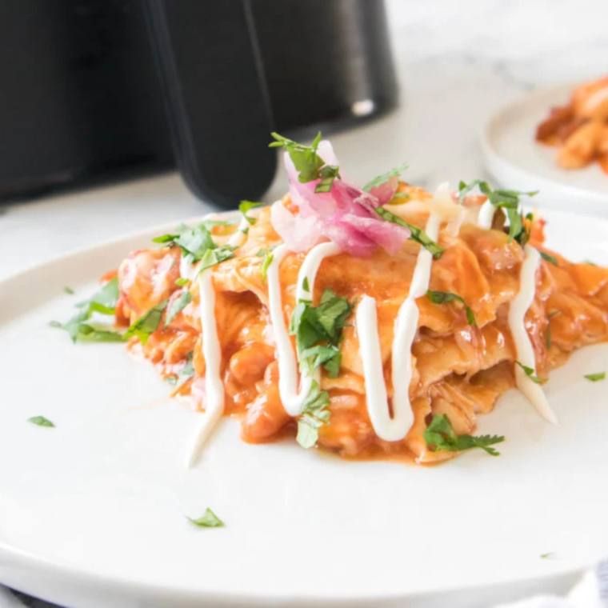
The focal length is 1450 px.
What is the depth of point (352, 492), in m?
0.42
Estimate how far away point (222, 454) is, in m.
0.44
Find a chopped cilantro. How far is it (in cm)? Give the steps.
Location: (320, 332)
Opposite edges: (310, 374), (326, 289)
Span in pixels = √((326 − 310)² + (374 − 289)²) = 86 px
Real span ≈ 2.7 cm
Distance = focal length × real span ÷ span in pixels = 1450 × 2.7 ÷ 86 = 45.5 cm
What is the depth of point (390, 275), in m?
0.46
